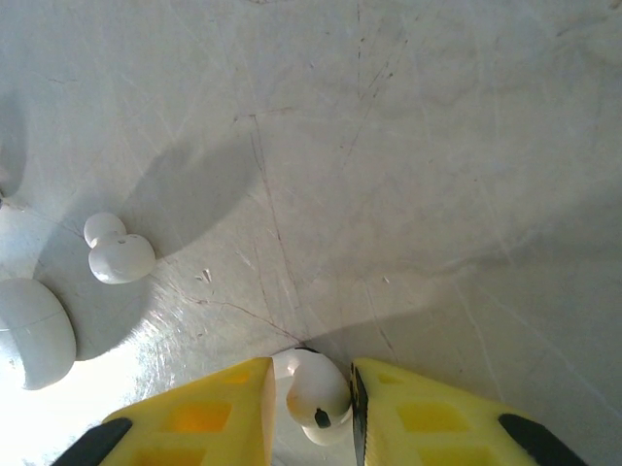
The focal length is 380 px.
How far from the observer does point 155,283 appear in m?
0.125

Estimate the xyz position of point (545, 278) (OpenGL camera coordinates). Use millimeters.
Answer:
(42, -8, -67)

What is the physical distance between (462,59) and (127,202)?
0.337 ft

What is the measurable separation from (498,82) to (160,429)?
8.0 cm

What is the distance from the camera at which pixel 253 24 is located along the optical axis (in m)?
0.083

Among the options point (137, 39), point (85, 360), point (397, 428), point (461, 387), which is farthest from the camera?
point (85, 360)

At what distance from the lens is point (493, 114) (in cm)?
6.5

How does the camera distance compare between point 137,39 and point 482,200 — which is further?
point 137,39

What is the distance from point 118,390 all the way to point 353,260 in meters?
0.129

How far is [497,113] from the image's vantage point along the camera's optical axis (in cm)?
6.4

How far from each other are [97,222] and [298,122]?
0.249ft

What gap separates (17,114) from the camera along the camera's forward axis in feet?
0.465

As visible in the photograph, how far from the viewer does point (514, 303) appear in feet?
0.232

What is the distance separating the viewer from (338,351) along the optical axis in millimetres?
94

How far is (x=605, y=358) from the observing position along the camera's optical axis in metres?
0.066

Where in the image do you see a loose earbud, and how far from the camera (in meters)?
(117, 256), 0.112 meters

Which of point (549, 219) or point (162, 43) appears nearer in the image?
point (549, 219)

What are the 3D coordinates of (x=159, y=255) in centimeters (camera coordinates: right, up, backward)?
(-4.6, -0.7, -12.0)
